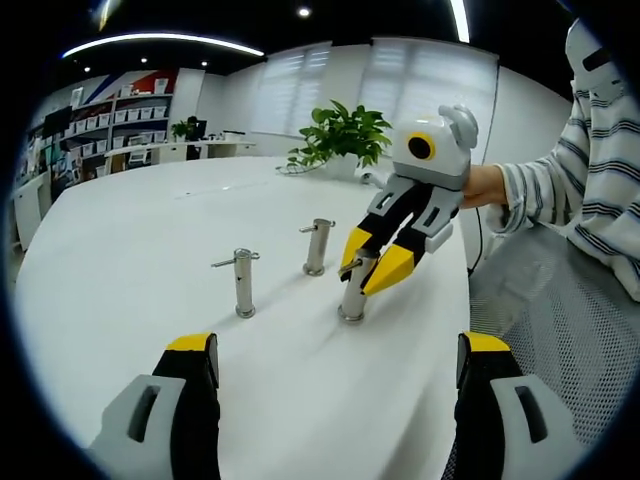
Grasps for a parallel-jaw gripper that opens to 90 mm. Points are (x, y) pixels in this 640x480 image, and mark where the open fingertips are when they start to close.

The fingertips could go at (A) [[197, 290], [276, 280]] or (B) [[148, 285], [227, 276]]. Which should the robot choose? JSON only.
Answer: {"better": "A", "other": "finger_hits_object"}

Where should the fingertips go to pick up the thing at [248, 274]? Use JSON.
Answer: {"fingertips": [[222, 275], [259, 296]]}

